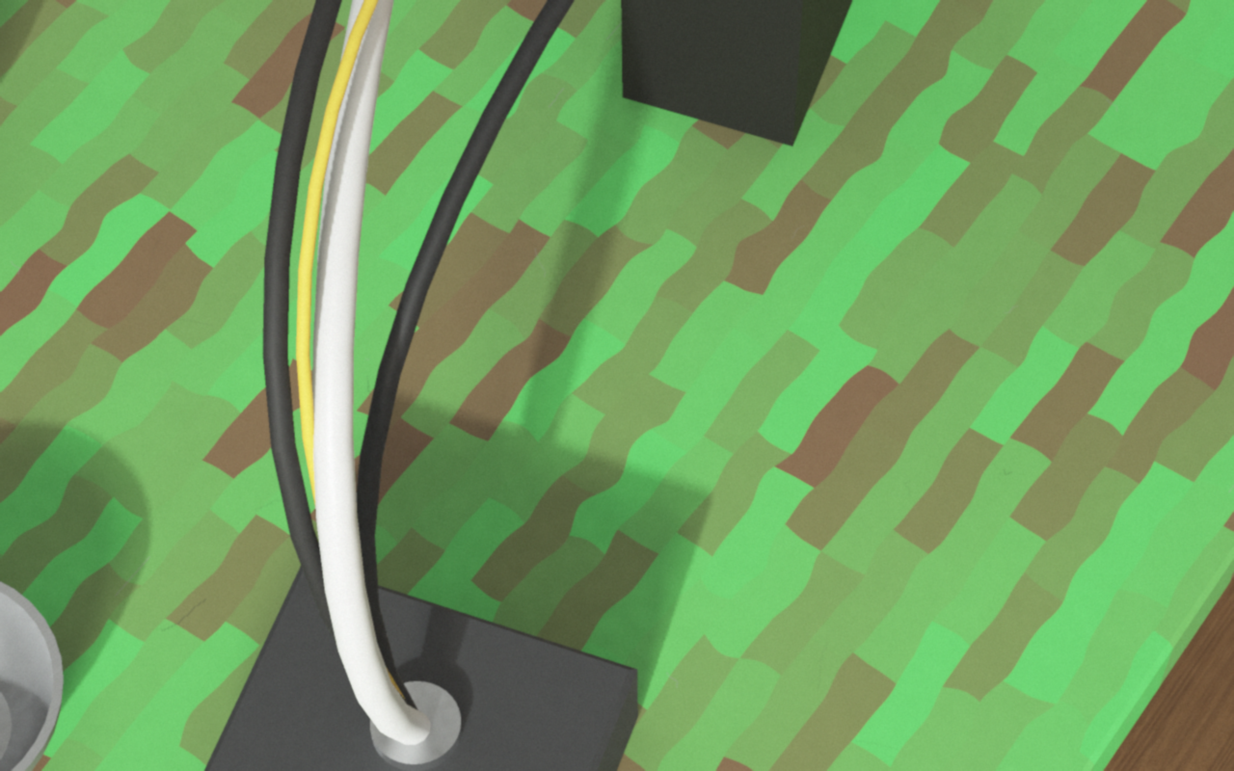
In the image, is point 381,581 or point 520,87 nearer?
point 520,87

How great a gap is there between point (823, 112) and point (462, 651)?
0.854ft

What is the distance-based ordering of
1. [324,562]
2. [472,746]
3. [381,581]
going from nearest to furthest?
[324,562] < [472,746] < [381,581]

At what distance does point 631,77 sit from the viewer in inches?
41.57

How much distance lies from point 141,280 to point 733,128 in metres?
0.211

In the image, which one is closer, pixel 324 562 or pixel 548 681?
pixel 324 562

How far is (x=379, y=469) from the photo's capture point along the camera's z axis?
2.748ft

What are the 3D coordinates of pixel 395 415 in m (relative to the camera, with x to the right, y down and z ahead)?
(-0.073, 0.010, 1.003)

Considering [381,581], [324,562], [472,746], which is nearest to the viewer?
[324,562]

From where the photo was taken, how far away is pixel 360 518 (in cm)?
84.3

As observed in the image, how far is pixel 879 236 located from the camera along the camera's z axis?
1039mm

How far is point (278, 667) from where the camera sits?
914mm

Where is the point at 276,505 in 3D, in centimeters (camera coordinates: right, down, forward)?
(-11.1, 3.9, 98.6)

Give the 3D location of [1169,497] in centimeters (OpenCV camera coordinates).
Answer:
(17.9, 3.6, 98.5)

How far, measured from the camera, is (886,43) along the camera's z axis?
1.082m

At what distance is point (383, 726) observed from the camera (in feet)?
2.837

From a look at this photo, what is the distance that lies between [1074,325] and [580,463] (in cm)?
17.3

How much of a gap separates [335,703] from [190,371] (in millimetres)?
156

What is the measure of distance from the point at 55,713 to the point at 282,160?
22.5 centimetres

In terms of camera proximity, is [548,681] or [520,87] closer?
[520,87]

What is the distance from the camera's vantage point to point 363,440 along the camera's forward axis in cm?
83.5

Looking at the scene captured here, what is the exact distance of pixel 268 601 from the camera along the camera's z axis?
0.968 metres

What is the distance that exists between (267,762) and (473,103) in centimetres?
27.7
